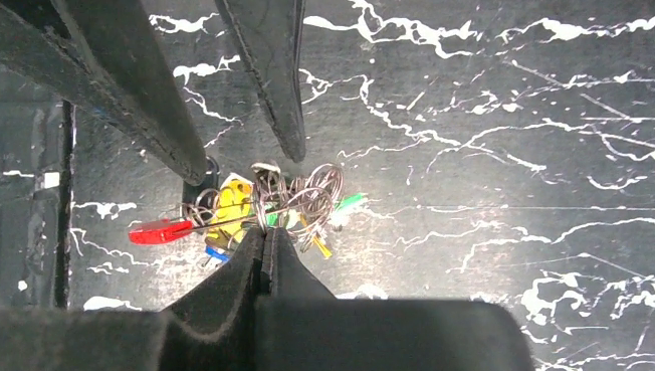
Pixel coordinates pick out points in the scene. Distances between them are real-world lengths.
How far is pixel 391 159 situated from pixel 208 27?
0.157 m

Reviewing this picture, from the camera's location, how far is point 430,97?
310 mm

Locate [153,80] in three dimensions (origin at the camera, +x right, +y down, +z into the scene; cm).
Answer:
(-5.0, -3.0, 12.1)

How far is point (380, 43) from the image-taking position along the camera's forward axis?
30.9 cm

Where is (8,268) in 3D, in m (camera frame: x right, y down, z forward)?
(-0.219, 0.057, 0.278)

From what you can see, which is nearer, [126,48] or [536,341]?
[126,48]

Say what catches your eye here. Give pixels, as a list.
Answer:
- tangled silver keyring (324, 184)

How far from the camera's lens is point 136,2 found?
0.396 ft

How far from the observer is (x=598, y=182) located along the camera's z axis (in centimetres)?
31.5

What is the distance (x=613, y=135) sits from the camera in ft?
1.046

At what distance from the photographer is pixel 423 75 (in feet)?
1.018

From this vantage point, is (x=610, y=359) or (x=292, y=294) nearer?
(x=292, y=294)

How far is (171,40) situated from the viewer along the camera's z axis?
0.297 m

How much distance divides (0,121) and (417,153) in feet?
0.956

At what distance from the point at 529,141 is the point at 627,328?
0.141 meters

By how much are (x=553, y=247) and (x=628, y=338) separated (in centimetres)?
7.8

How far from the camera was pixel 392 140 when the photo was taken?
12.01 inches

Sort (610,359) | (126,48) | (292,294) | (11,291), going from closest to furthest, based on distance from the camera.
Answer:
(292,294), (126,48), (11,291), (610,359)
